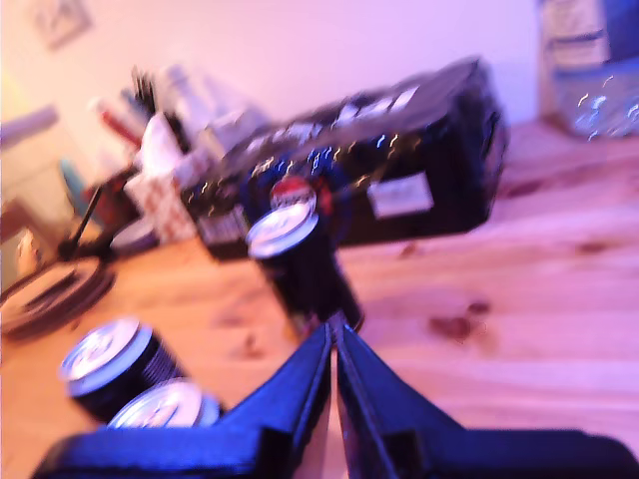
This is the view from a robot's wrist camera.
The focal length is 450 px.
How much further from the lens than pixel column 613, row 344 is pixel column 217, row 249, in cm? 34.4
How much further from the lens than pixel column 601, row 262 is pixel column 417, row 192, in cm? 10.3
How much further from the lens than pixel column 412, row 111 is pixel column 159, row 302, in cm? 13.4
